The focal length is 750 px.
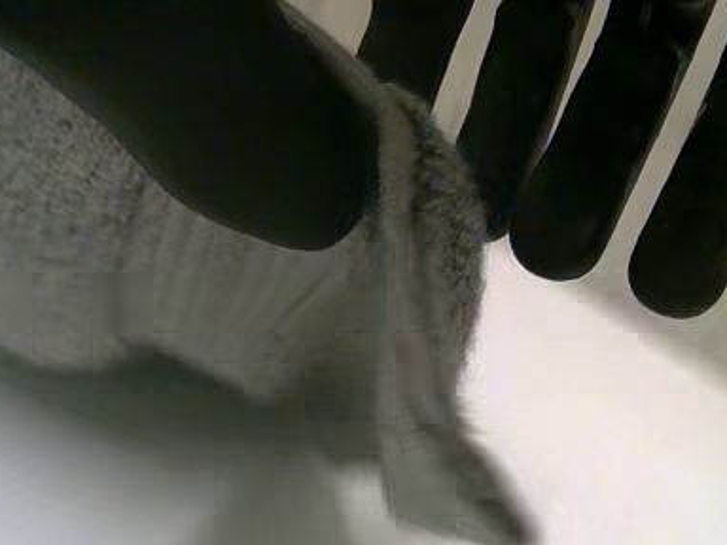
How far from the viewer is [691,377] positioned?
564 millimetres

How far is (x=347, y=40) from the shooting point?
676 mm

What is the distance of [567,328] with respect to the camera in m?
0.510

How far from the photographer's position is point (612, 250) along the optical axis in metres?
0.620

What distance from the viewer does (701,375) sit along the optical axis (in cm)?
58.7

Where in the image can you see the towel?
[78, 228]
